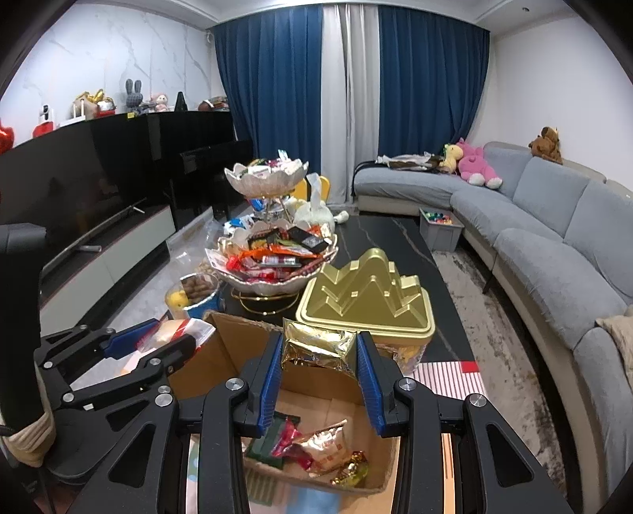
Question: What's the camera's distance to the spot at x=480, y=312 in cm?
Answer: 102.1 centimeters

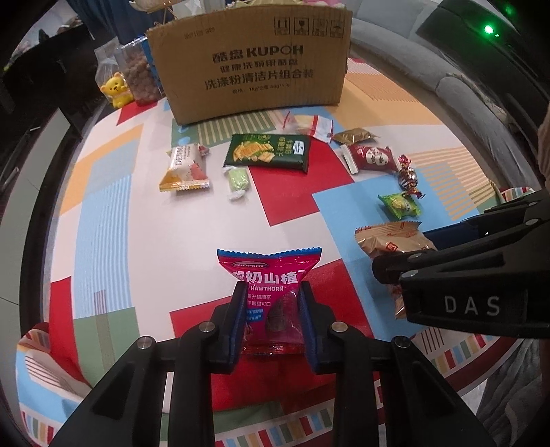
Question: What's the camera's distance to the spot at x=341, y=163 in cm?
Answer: 21.0 centimeters

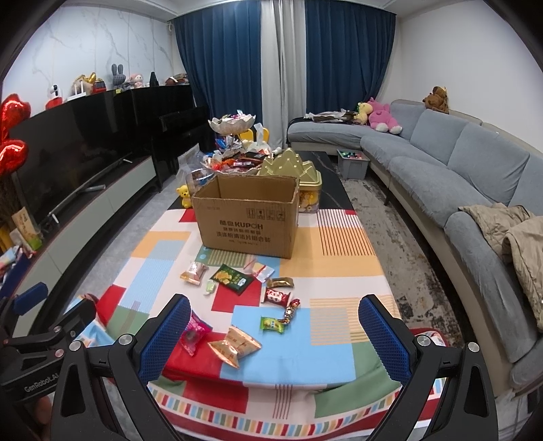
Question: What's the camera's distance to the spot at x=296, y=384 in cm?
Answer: 26.9 centimeters

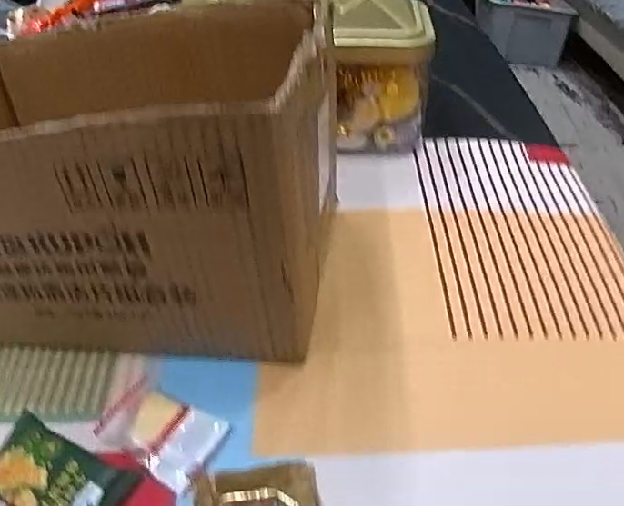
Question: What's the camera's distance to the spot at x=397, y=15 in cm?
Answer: 38.3 centimeters

